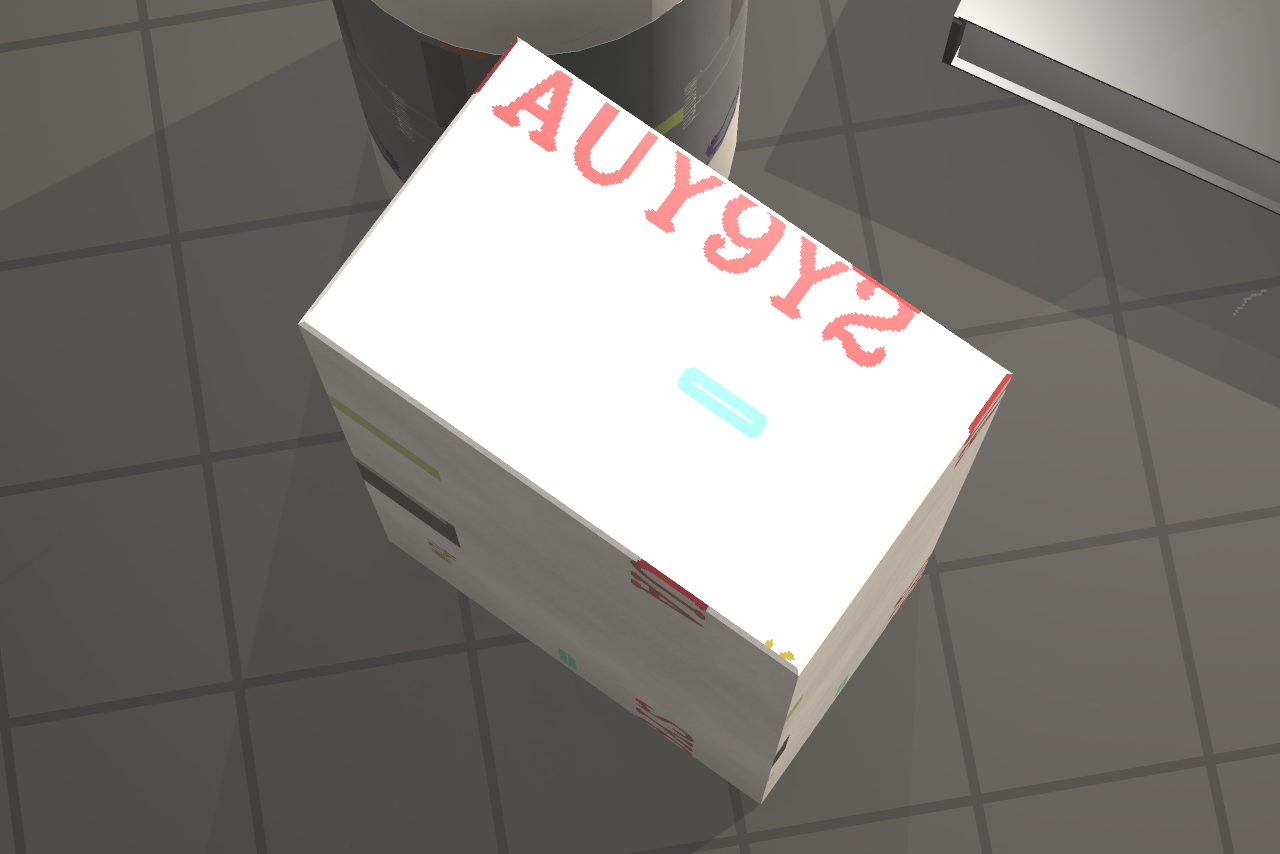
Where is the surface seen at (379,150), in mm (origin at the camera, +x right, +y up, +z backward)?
(-51, 54, -639)

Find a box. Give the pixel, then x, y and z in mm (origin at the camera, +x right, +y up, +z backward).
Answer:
(646, 416), at (1, 2, -486)

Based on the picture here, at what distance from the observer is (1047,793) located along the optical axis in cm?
64.8

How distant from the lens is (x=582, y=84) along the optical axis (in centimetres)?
49.7

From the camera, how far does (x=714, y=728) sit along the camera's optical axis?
590mm

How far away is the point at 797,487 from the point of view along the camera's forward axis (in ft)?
1.58

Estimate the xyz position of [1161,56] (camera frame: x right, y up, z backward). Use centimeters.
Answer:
(10.4, 7.4, -65.2)

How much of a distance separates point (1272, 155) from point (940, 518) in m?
0.13

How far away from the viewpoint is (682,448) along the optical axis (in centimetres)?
48.5

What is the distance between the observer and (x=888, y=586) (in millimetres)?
555

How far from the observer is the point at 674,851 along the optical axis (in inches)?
25.42

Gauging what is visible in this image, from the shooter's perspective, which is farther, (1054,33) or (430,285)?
(1054,33)

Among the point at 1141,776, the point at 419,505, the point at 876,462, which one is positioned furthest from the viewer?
the point at 1141,776

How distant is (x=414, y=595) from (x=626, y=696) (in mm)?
53

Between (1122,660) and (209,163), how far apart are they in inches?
8.42

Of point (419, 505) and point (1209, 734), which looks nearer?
point (419, 505)

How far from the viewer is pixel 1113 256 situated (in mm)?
672

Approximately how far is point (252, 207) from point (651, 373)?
0.21 meters
